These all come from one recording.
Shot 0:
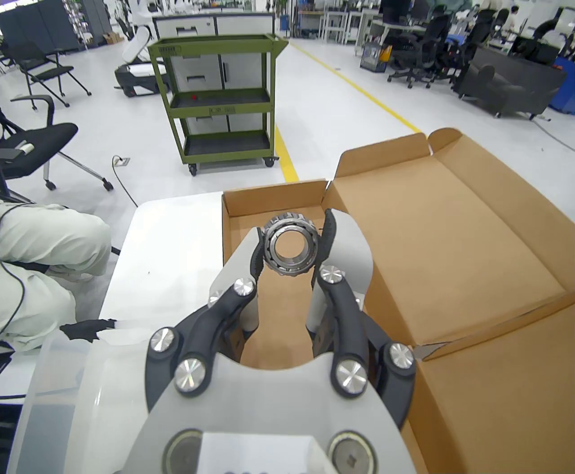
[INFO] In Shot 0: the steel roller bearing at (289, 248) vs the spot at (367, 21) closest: steel roller bearing at (289, 248)
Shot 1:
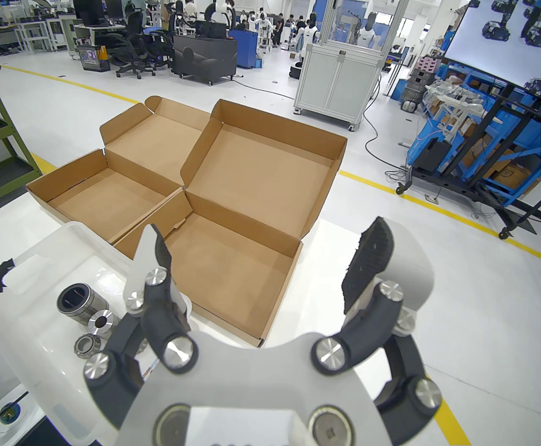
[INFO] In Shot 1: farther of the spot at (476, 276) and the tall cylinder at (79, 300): spot at (476, 276)
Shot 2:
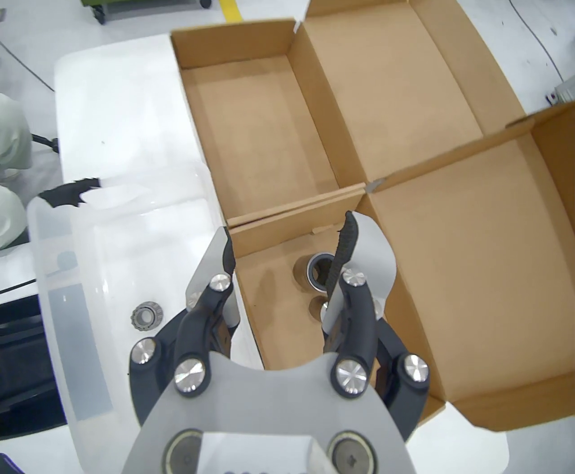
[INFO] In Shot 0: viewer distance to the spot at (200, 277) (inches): 14.5
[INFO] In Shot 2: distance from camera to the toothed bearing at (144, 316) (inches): 11.3
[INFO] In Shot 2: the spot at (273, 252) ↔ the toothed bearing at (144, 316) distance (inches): 7.8
